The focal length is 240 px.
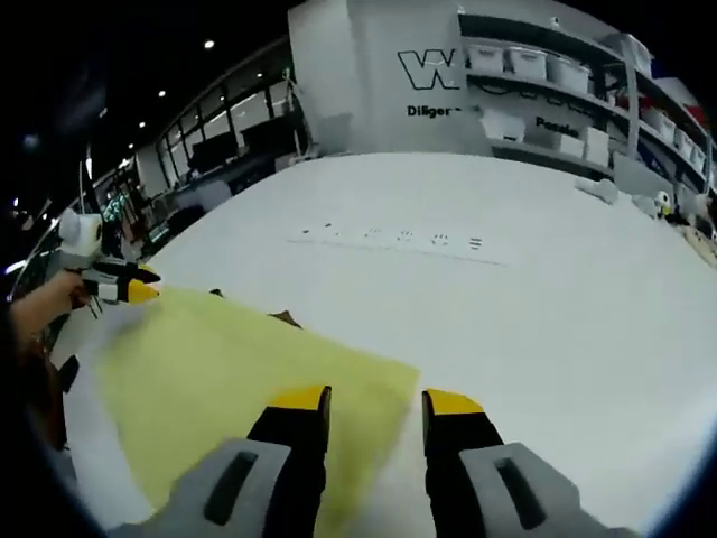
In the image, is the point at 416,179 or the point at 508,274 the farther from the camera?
the point at 416,179

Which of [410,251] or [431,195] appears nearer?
[410,251]

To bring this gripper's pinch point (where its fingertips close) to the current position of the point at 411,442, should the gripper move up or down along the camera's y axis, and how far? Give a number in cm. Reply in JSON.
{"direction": "down", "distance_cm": 3.8}

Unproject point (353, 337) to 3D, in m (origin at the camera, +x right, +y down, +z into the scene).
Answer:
(-0.014, 0.045, 0.179)

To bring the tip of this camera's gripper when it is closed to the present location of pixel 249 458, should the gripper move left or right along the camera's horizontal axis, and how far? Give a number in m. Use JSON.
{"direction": "left", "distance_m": 0.050}

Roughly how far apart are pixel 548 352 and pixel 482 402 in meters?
0.070

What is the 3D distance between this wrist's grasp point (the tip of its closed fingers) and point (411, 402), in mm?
25

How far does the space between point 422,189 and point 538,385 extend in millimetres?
379

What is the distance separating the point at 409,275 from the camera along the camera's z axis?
8.99 inches

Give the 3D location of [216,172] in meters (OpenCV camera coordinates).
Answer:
(-1.576, -1.101, 1.836)

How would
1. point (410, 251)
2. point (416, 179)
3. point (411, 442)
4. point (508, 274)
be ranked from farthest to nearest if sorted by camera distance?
1. point (416, 179)
2. point (410, 251)
3. point (508, 274)
4. point (411, 442)

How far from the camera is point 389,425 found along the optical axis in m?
0.121

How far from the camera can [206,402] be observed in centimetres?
13.5

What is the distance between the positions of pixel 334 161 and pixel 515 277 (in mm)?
763

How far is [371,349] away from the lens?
0.554 ft

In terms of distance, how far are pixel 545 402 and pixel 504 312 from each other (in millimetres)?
85

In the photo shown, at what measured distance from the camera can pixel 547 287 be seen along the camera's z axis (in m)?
0.186

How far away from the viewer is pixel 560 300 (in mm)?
170

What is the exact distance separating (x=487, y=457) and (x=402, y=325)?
133 millimetres

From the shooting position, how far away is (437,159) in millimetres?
627

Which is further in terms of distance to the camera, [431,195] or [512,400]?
[431,195]

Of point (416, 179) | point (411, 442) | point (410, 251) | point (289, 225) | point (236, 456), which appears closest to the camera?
point (236, 456)

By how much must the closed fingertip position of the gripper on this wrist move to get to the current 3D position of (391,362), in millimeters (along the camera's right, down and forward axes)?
(2, 0, 24)

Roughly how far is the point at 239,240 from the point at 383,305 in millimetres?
301

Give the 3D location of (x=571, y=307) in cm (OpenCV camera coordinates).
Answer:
(18.6, 2.5, 16.1)

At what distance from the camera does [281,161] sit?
6.567 feet

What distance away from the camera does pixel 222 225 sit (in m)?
0.443
